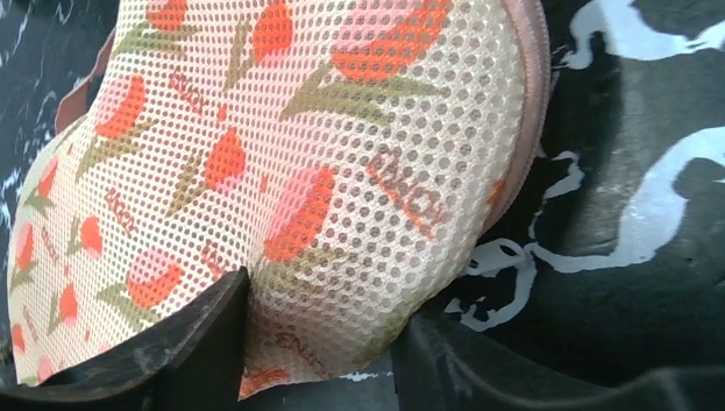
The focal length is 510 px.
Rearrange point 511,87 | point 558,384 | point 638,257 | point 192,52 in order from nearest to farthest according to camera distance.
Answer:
1. point 558,384
2. point 511,87
3. point 638,257
4. point 192,52

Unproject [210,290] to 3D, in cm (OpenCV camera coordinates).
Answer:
(-3.9, 2.2, 12.6)

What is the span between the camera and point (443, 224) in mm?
107

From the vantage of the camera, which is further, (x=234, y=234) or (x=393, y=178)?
(x=234, y=234)

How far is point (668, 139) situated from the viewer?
0.389 feet

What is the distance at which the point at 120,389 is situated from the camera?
63 millimetres

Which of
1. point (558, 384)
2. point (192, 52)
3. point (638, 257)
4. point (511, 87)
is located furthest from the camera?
point (192, 52)

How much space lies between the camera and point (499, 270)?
14.1cm

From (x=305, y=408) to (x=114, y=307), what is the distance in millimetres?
79

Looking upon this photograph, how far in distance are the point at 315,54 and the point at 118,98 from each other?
0.094m

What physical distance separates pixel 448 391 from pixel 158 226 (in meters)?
0.116

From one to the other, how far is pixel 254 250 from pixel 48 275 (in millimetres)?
131

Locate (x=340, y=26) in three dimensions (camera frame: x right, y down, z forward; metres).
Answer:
(-0.005, -0.041, 0.118)

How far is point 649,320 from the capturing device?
4.71 inches

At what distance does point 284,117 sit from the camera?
0.421 ft

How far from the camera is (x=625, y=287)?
0.403 ft

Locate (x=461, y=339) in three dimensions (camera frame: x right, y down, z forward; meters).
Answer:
(0.018, 0.025, 0.095)

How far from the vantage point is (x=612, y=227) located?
12.5 centimetres

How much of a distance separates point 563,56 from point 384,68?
0.170ft

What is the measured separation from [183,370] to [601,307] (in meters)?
0.099

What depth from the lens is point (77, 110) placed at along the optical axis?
308mm

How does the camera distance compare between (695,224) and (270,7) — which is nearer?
(695,224)

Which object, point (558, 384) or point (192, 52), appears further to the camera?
point (192, 52)
